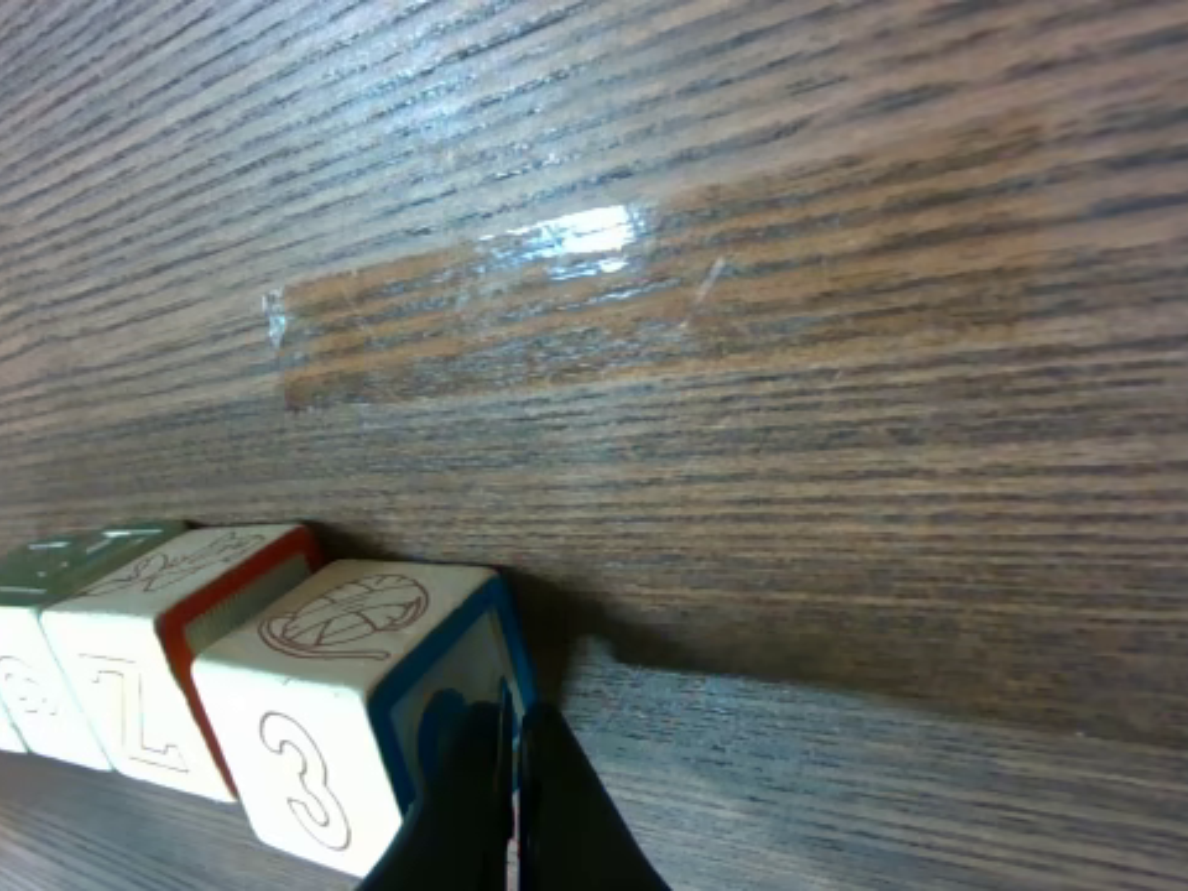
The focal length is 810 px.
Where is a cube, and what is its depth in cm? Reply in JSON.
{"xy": [337, 681], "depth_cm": 8.7}
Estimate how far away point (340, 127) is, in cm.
9.3
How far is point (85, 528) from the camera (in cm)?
15.9
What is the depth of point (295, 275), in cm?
10.5
